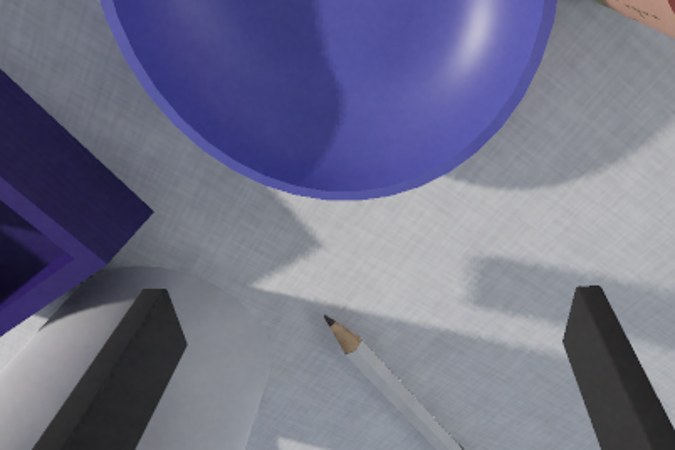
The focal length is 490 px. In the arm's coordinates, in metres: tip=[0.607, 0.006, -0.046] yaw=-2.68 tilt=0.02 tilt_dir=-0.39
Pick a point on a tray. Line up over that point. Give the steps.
Tray: pixel (4, 156)
Spot straight below the gripper: (382, 229)
Offset right in the image ≈ -0.101 m
Offset up in the image ≈ 0.039 m
Image right, in the arm's axes = (cos(yaw), sin(yaw)) = (cos(-2.68), sin(-2.68)) = (-0.895, -0.445)
Image up, in the arm's axes = (-sin(yaw), cos(yaw)) = (0.445, -0.895)
Move = offset right × image right + offset up × image up = -0.101 × (-0.895, -0.445) + 0.039 × (0.445, -0.895) = (0.108, 0.010) m
Target = tip + move = (0.607, 0.006) + (0.108, 0.010) = (0.715, 0.016) m
Distance to move = √(0.108² + 0.010²) = 0.108 m
Lined up already (within 0.02 m)? 0.108 ≥ 0.02, so no
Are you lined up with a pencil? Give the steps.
Pencil: pixel (400, 397)
Spot straight below the gripper: (382, 229)
Offset right in the image ≈ 0.006 m
Offset up in the image ≈ -0.080 m
Image right, in the arm's axes = (cos(yaw), sin(yaw)) = (cos(-2.68), sin(-2.68)) = (-0.895, -0.445)
Image up, in the arm's axes = (-sin(yaw), cos(yaw)) = (0.445, -0.895)
Move = offset right × image right + offset up × image up = 0.006 × (-0.895, -0.445) + (-0.080) × (0.445, -0.895) = (-0.041, 0.069) m
Target = tip + move = (0.607, 0.006) + (-0.041, 0.069) = (0.566, 0.075) m
Distance to move = √((-0.041)² + 0.069²) = 0.080 m
Lined up (within 0.02 m)? 0.080 ≥ 0.02, so no
